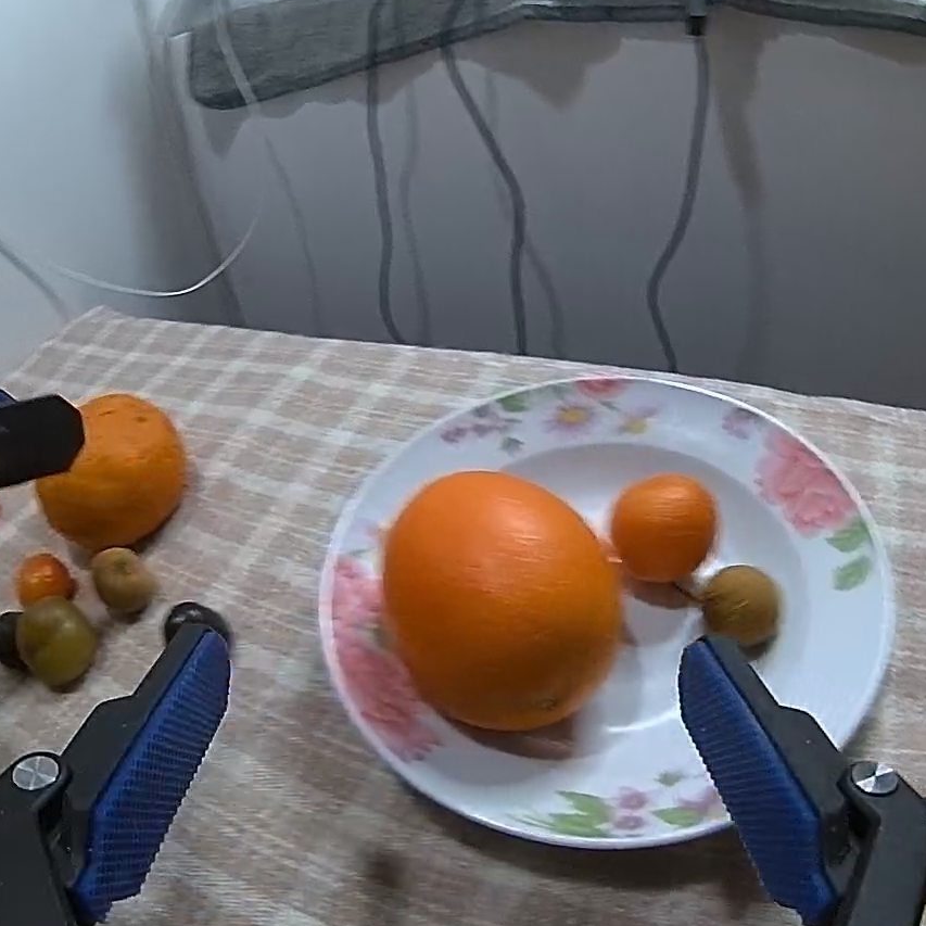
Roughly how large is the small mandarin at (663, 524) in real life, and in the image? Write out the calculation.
Physical span: about 3.6 cm
Endpoints: (663, 472), (663, 585)
Apparent span = 585 - 472 = 113 px
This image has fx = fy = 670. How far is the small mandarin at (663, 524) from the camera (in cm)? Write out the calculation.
Depth = focal length * physical span / apparent span = 670 * 3.6 / 113 = 21.3 cm
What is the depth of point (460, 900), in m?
0.152
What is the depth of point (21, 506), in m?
0.310
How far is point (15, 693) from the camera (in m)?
0.218
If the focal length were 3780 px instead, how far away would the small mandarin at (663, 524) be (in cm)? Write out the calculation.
Depth = focal length * physical span / apparent span = 3780 * 3.6 / 113 = 120.4 cm
